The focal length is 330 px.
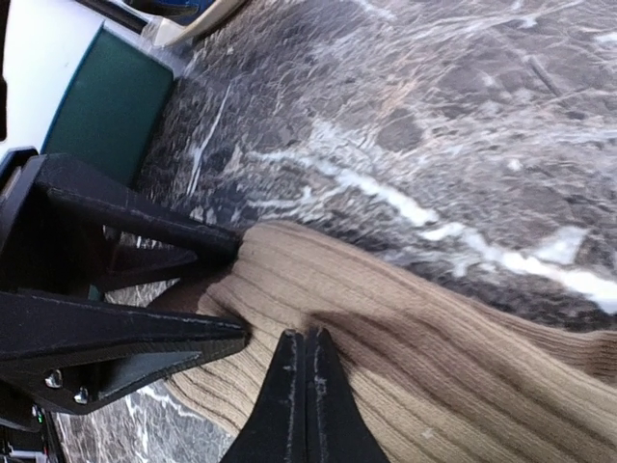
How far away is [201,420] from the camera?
0.409 feet

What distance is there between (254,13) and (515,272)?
0.732 feet

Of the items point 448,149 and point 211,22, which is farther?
point 211,22

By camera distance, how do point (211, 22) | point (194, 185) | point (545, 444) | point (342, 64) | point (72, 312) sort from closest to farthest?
point (545, 444) → point (72, 312) → point (342, 64) → point (194, 185) → point (211, 22)

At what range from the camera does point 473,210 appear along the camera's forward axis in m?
0.08

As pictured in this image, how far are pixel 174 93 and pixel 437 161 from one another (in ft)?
0.77

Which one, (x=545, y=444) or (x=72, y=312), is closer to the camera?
(x=545, y=444)

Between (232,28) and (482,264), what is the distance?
0.760 feet

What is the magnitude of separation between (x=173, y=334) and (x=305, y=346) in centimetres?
3.8

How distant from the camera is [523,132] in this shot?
0.07 meters

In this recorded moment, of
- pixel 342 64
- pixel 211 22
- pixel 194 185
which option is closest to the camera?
pixel 342 64

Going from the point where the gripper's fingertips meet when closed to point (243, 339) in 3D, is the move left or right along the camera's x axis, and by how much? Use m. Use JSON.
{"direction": "left", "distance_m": 0.019}

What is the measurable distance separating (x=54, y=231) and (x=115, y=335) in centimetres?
5.8

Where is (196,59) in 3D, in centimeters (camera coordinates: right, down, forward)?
(-8.5, -14.4, 24.0)

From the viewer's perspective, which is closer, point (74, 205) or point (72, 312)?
point (72, 312)

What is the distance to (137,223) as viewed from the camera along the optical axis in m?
0.10

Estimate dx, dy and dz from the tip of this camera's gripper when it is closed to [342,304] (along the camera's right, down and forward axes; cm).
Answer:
(1.1, -1.1, 0.6)

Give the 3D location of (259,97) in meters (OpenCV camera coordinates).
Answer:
(-0.020, -0.068, 0.156)

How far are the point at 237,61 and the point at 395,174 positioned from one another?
0.475 feet

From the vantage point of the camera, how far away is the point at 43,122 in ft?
1.59

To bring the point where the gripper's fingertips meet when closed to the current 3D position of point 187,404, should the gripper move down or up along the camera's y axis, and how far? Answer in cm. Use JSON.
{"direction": "down", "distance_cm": 4.0}

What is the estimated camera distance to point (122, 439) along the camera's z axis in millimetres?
174

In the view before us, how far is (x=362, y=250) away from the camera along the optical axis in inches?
3.81

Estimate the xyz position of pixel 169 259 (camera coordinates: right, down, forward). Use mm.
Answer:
(-52, 11, 124)

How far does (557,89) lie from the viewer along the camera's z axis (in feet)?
0.22

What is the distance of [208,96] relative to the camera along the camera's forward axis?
0.20 meters

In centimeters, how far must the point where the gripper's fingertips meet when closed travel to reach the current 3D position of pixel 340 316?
1.4
